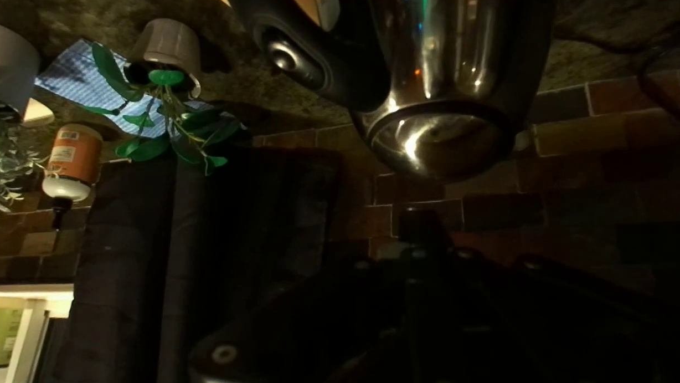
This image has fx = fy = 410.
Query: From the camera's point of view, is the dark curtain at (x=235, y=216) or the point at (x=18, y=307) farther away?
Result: The point at (x=18, y=307)
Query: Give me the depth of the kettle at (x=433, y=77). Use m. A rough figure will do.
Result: 0.21 meters
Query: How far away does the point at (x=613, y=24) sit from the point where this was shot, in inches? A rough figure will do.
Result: 18 inches
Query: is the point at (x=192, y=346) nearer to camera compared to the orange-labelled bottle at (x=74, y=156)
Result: Yep
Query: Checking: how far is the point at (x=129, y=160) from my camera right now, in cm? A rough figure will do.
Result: 73 centimeters
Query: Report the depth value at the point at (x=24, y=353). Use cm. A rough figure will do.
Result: 87 centimeters
